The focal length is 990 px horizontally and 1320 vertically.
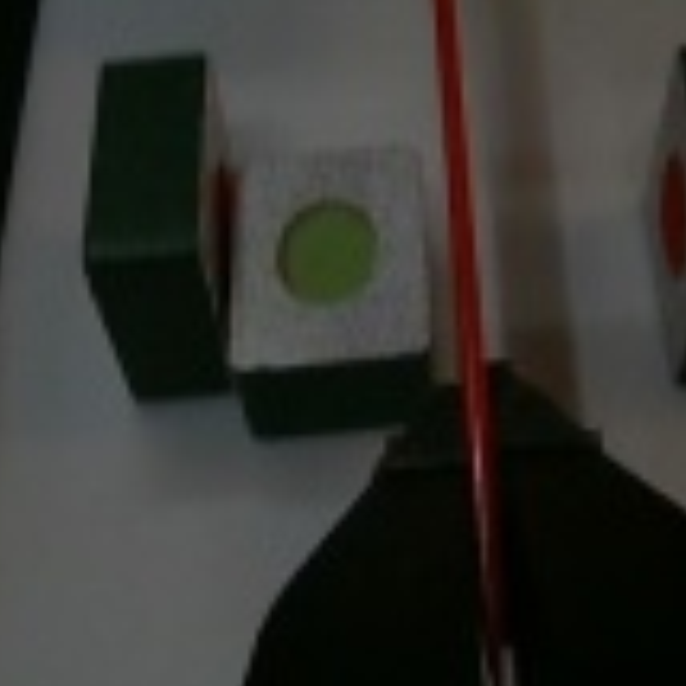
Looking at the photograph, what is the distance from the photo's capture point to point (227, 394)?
216 mm

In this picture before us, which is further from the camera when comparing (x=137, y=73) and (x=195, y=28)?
(x=195, y=28)

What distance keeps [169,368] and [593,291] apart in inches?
3.63

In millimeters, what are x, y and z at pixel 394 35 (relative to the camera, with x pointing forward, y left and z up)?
(257, -14, 60)

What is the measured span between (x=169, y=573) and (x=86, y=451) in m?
0.029

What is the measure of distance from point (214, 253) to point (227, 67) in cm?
7.4

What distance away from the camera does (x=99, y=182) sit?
0.187 m

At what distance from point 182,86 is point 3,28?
0.331 feet

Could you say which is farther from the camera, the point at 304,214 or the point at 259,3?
the point at 259,3

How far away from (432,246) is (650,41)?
0.076m

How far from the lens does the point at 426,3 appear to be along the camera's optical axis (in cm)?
26.0

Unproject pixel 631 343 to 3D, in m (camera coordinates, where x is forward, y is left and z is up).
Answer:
(0.211, -0.063, 0.000)

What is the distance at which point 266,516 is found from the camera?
0.672ft

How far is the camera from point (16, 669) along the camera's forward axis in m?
0.197

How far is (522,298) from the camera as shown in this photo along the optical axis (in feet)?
0.718

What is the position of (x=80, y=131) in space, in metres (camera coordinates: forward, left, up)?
(0.253, 0.065, 0.040)

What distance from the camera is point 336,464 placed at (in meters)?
0.208

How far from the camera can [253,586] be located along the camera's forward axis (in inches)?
7.84

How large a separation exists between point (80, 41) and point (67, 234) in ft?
0.159

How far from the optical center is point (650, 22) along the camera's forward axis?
0.250m
